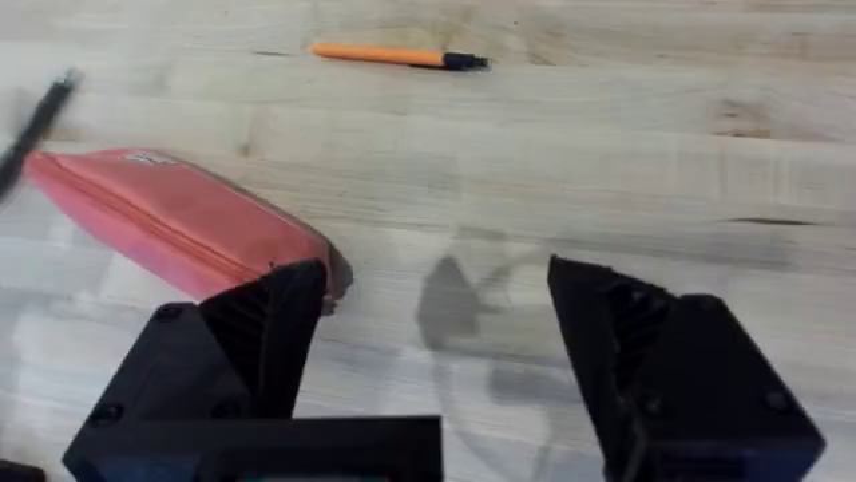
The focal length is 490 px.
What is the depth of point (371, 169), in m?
0.393
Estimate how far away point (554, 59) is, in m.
0.374
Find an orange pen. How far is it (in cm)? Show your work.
Pixel: (450, 60)
Edge pixels: (312, 49), (487, 64)
Apparent span = √((487 − 312)² + (64 − 49)²) = 176 px
Actual span ≈ 14.6 cm
Distance = focal length × actual span ÷ apparent span = 490 × 14.6 ÷ 176 = 40.6 cm
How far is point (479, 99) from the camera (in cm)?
38.2
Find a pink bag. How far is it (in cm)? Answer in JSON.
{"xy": [201, 233], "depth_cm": 32.3}
